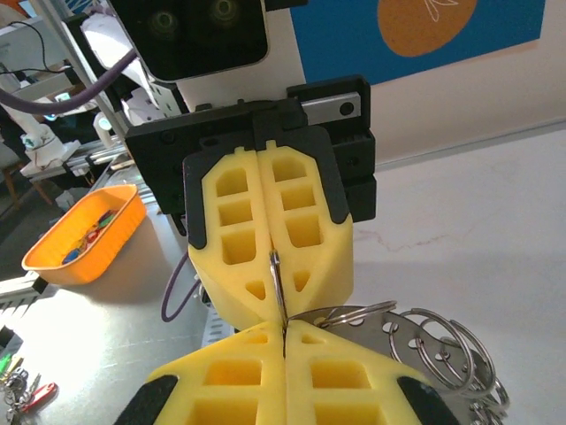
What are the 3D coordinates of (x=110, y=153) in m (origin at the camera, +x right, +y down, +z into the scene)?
(-0.562, -0.193, 1.134)

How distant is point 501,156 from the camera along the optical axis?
0.60m

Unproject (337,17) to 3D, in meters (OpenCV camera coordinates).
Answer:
(0.095, -0.331, 0.586)

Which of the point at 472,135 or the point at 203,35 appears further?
the point at 472,135

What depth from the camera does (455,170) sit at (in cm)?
60.4

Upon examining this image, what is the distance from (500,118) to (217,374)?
814 mm

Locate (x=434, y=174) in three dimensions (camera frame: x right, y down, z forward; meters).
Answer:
(0.270, -0.066, 0.609)

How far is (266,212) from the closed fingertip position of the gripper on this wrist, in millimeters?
36

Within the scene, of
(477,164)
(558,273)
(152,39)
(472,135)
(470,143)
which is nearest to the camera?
(152,39)

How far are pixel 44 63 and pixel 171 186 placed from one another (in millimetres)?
803

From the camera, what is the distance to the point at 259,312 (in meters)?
0.09

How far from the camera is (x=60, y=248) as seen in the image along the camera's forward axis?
726mm

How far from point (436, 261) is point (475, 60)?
0.41 metres

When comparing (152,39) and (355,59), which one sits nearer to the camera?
(152,39)

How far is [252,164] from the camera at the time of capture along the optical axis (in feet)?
0.38

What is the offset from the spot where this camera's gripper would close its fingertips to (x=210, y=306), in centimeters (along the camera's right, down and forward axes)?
(-10.8, 10.9, 43.1)

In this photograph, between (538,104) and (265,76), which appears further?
(538,104)

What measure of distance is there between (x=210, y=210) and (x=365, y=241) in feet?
1.50

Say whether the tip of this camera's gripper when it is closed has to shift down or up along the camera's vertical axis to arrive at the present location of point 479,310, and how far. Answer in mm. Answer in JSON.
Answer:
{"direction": "down", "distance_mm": 80}

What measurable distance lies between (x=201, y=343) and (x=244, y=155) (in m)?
0.42

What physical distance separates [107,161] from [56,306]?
2.133 feet

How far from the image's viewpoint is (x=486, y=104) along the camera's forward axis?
26.97 inches

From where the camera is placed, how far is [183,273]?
59.8 centimetres

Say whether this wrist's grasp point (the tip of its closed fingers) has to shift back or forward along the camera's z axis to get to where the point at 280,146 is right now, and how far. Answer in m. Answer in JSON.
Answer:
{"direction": "forward", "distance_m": 0.025}

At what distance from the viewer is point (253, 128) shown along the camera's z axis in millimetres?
135

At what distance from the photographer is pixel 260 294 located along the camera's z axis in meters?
0.10

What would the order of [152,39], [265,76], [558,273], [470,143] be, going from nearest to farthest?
[152,39], [265,76], [558,273], [470,143]
